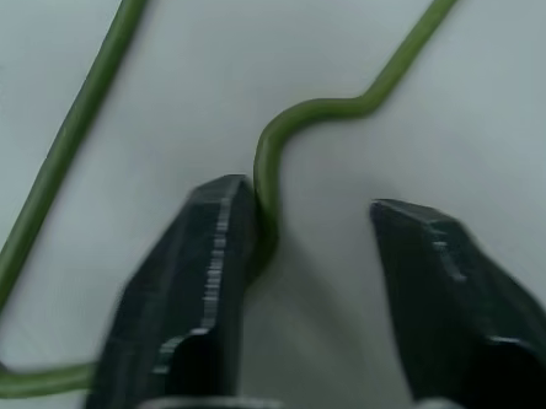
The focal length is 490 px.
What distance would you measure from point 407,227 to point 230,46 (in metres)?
0.060

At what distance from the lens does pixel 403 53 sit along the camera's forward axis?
0.118 meters

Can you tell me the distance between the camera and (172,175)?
0.104 metres

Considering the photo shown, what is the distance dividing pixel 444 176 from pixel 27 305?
96mm

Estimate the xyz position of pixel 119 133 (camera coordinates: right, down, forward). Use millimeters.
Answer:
(-33, -15, 104)

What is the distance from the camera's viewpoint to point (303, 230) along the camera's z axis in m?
0.106

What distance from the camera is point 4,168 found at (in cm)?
9.9

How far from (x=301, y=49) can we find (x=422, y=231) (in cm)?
5.8

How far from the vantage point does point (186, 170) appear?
0.105m

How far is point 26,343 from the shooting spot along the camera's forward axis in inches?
3.77

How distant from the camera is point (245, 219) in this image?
8.8 cm

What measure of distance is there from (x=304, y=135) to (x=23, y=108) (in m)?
0.061

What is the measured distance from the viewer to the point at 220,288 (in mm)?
63

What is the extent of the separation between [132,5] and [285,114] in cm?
4.3

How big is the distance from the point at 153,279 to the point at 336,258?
1.98 inches

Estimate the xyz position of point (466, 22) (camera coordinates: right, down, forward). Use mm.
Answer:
(51, -48, 123)

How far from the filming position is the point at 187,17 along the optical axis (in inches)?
4.29

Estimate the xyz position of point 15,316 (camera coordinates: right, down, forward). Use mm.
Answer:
(-51, 22, 96)
